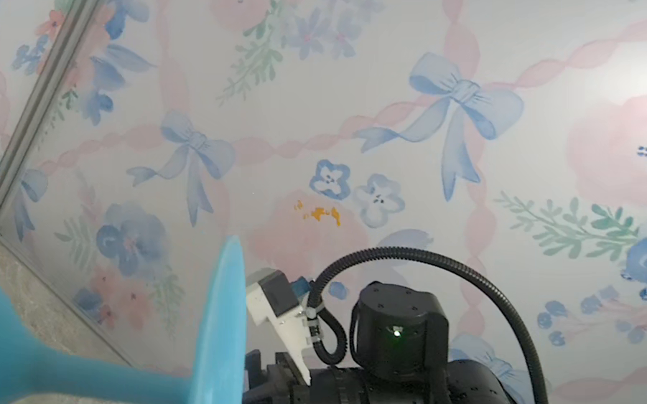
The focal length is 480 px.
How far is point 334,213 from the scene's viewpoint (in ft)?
2.567

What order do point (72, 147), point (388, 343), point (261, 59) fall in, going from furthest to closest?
point (72, 147)
point (261, 59)
point (388, 343)

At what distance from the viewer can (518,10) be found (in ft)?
2.312

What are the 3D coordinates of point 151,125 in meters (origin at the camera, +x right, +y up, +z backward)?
(-0.294, 0.123, -0.781)

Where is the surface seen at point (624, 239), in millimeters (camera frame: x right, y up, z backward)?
(367, -42, -765)

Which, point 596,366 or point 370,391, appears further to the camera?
point 596,366

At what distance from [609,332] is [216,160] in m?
0.588

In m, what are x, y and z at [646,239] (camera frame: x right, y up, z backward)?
(0.391, -0.041, -0.765)

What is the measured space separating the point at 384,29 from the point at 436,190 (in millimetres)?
227

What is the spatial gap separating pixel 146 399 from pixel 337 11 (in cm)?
69.3

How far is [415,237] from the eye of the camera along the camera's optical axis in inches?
30.65

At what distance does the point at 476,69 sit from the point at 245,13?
33.1cm

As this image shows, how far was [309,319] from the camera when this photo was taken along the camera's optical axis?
0.469 meters

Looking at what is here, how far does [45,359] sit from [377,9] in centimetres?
69.6

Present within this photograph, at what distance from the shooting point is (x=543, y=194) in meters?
0.755

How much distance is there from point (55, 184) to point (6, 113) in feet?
0.508

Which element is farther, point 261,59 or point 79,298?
point 79,298

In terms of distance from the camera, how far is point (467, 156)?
0.749 metres

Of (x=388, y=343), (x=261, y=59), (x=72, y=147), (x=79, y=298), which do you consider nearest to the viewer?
(x=388, y=343)

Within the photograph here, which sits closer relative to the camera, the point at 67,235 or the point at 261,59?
the point at 261,59

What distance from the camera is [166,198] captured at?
805 millimetres

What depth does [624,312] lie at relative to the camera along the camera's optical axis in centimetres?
78.9

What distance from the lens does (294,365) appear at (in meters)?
0.455
